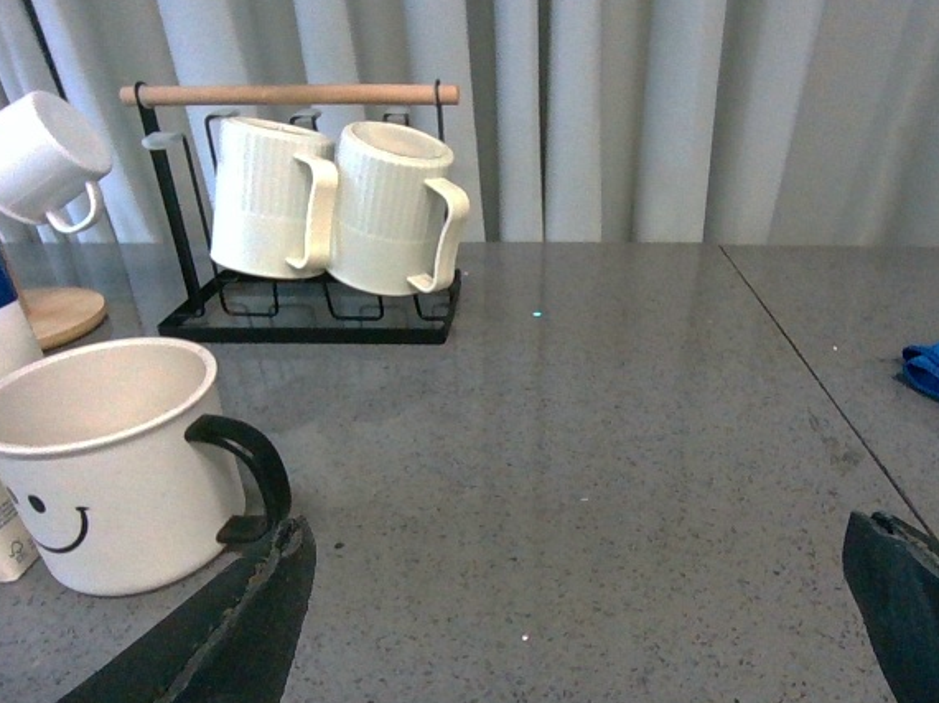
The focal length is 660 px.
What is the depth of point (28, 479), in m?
0.249
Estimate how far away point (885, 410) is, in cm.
42.2
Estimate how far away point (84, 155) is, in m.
0.484
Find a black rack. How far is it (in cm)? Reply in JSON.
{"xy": [239, 308], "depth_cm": 57.6}
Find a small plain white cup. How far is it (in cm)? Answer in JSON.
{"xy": [277, 173], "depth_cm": 44.0}
